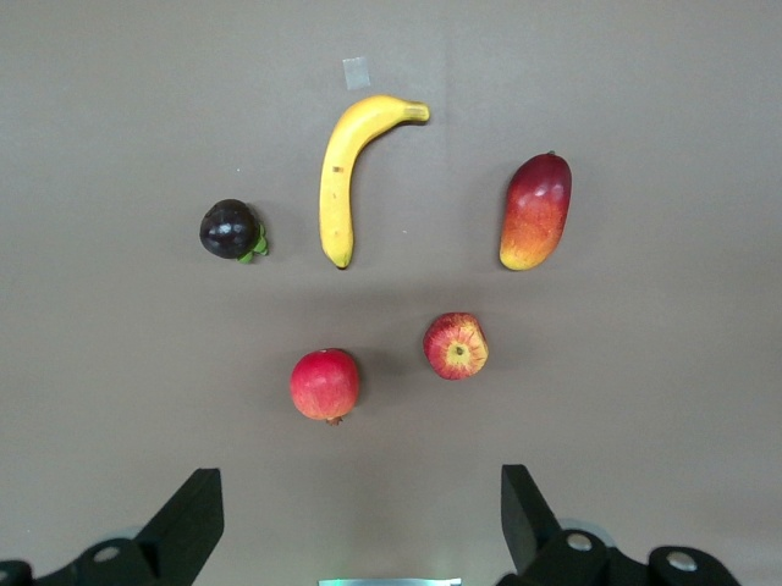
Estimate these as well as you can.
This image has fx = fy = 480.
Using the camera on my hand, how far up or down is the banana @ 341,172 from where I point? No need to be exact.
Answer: About 16 centimeters up.
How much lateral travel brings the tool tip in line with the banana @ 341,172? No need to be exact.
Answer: Looks like 4 centimeters left.
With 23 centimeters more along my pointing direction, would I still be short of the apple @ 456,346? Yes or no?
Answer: Yes.
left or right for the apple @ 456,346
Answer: Easy: right.
